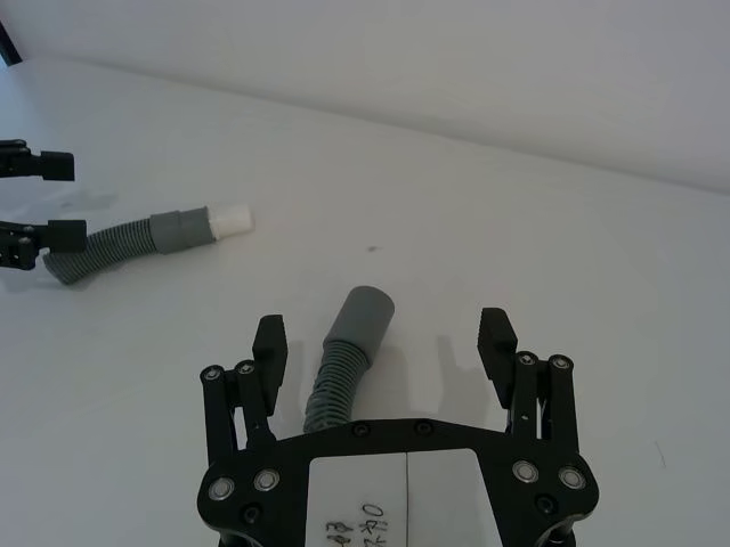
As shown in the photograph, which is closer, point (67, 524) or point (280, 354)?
point (280, 354)

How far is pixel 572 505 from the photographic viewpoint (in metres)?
0.100

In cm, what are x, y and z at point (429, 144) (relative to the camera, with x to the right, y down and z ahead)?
(5.4, -11.2, 39.0)

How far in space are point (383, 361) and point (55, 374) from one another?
18.6cm

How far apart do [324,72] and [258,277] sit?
0.255m

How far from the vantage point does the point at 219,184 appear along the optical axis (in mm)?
357

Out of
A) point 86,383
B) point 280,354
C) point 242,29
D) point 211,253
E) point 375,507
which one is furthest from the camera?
point 242,29

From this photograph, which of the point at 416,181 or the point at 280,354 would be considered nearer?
the point at 280,354

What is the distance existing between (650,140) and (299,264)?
11.88 inches

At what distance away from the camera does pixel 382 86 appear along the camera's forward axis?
1.410 feet

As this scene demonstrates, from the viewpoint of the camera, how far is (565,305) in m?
0.272

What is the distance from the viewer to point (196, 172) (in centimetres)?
36.7

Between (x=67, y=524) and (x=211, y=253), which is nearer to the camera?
(x=67, y=524)

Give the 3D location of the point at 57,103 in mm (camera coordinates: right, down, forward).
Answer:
(-313, -172, 449)

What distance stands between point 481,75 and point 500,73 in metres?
0.016

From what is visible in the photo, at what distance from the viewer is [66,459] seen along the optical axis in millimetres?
221

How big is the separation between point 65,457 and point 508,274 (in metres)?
0.267

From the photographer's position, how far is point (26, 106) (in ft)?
1.463

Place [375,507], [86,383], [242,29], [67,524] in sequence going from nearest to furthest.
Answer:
[375,507], [67,524], [86,383], [242,29]

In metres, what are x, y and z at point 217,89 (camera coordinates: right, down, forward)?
(-0.158, -0.194, 0.471)

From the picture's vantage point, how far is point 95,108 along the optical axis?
44.0 centimetres

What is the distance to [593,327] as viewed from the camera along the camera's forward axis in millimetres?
262

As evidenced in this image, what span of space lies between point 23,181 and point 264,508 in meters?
0.393
